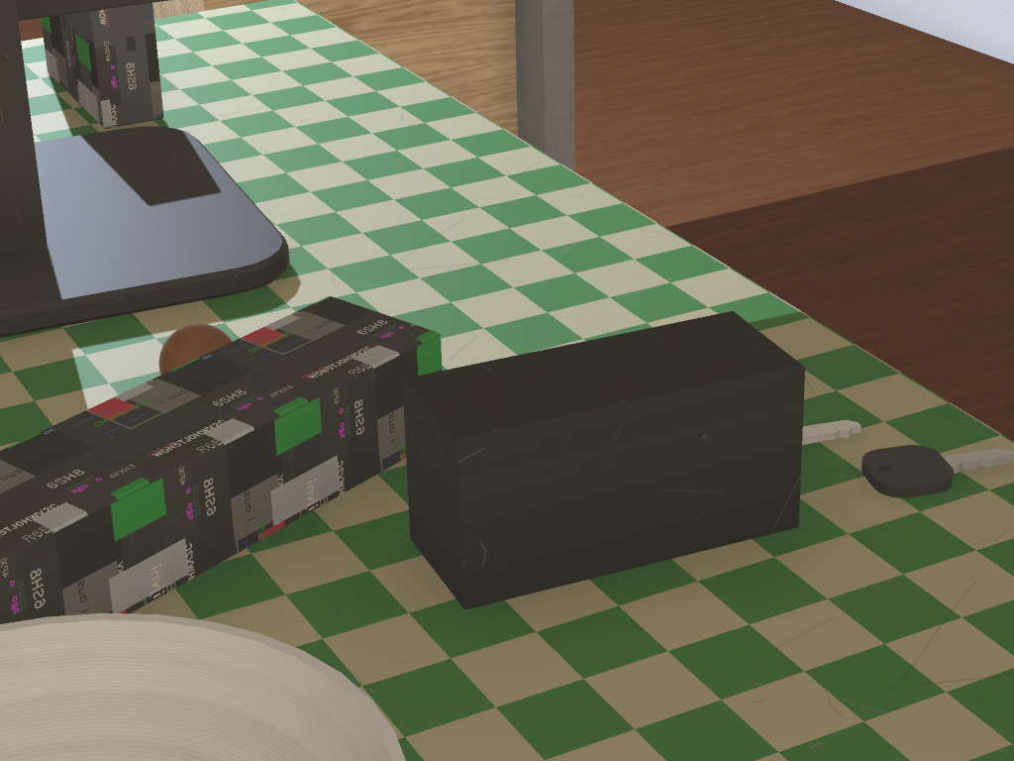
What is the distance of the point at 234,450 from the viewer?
58.9 centimetres

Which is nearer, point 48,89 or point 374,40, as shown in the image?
point 48,89

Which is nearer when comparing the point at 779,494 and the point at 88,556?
the point at 88,556

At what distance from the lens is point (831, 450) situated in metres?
0.650

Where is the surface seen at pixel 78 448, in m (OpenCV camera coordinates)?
(-0.117, 0.019, 0.585)

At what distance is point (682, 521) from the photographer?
1.936 feet

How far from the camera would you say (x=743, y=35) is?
12.460 ft

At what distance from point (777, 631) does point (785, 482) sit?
0.178ft

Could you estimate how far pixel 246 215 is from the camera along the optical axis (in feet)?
2.649

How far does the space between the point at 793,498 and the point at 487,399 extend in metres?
0.096

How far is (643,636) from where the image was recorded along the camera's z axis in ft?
1.837

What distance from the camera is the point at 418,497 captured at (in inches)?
23.30

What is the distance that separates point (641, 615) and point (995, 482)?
0.128 m

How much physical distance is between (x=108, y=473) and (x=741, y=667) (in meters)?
0.176

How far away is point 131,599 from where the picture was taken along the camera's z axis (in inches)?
22.59

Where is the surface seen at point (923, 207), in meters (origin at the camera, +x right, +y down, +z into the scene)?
(0.594, -0.246, 3.042)

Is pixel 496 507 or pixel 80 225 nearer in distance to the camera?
pixel 496 507

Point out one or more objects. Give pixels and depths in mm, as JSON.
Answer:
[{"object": "block", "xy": [602, 456], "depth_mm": 570}]
